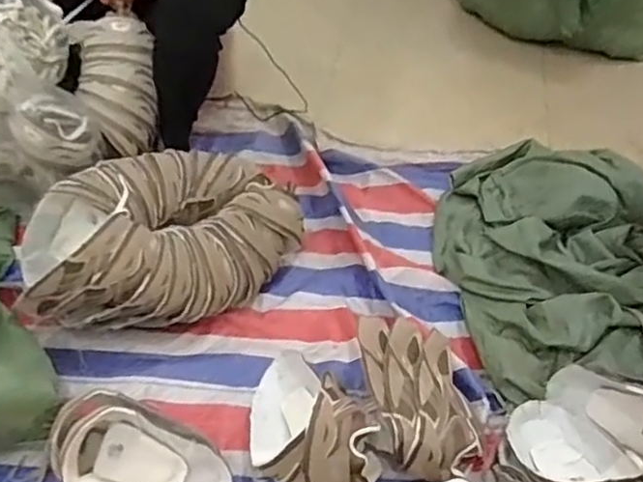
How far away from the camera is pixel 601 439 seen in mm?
903

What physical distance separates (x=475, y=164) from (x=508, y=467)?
73.8 centimetres

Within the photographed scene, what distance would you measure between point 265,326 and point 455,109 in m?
0.896

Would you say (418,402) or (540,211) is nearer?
(418,402)

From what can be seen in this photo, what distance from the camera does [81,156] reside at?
127.0 centimetres

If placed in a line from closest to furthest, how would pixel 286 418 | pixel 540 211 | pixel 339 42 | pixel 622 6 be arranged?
pixel 286 418 < pixel 540 211 < pixel 622 6 < pixel 339 42

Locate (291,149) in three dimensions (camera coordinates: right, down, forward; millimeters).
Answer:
(-61, -207, 1556)

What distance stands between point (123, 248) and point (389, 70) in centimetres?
103.9

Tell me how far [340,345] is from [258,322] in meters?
0.171

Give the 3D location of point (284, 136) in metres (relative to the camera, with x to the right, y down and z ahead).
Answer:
(-0.078, -0.239, 1.579)

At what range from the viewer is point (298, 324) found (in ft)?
3.902

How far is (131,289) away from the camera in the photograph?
106.1cm

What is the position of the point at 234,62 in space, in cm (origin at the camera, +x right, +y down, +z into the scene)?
(-19.7, -41.4, 160.9)

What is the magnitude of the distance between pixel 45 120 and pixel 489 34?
4.310 feet

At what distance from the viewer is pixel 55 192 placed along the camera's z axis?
46.23 inches

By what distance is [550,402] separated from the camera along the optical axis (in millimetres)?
978

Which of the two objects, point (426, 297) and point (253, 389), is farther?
point (426, 297)

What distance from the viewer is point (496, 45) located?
1929 millimetres

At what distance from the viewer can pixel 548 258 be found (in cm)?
115.0

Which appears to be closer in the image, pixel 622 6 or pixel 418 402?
pixel 418 402

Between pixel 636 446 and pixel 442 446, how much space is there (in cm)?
30.7

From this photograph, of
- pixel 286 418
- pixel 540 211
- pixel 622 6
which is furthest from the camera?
pixel 622 6

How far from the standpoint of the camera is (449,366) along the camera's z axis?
971 millimetres
